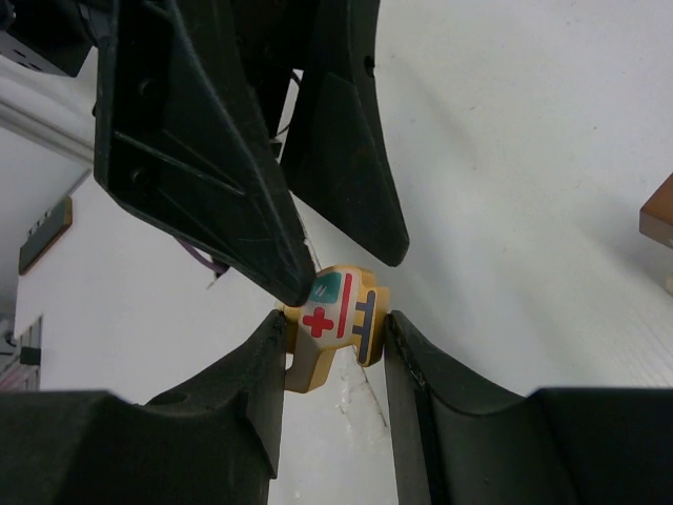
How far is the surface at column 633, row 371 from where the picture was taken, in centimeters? 23.7 cm.
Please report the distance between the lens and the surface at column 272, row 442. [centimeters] 10.6 cm.
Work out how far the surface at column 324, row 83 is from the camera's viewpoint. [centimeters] 17.4 cm.
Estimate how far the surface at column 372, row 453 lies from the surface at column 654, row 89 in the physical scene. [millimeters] 323 mm.
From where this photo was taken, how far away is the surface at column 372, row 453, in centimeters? 30.4 cm.
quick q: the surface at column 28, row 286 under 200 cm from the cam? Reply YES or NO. YES.
